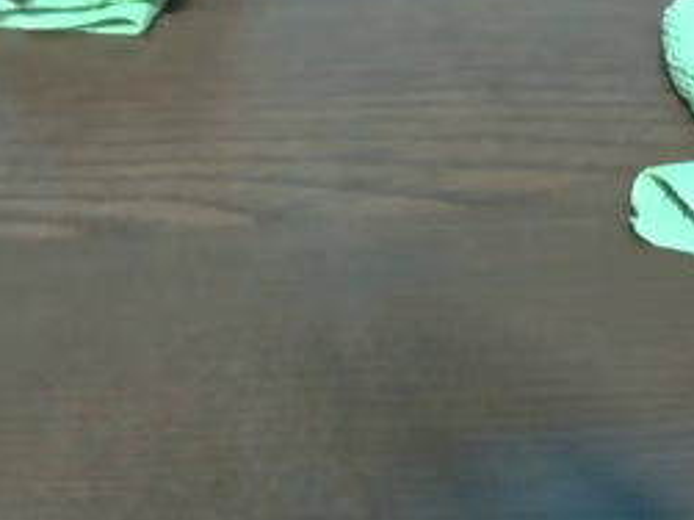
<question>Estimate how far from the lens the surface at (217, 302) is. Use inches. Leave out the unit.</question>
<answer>11.6</answer>
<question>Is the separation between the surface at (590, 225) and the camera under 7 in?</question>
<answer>no</answer>
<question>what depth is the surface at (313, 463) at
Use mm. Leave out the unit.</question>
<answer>251</answer>
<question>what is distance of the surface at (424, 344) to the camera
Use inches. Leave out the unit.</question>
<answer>10.9</answer>
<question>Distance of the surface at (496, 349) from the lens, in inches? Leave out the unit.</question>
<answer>10.7</answer>
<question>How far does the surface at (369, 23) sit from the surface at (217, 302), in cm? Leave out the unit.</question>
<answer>16.9</answer>
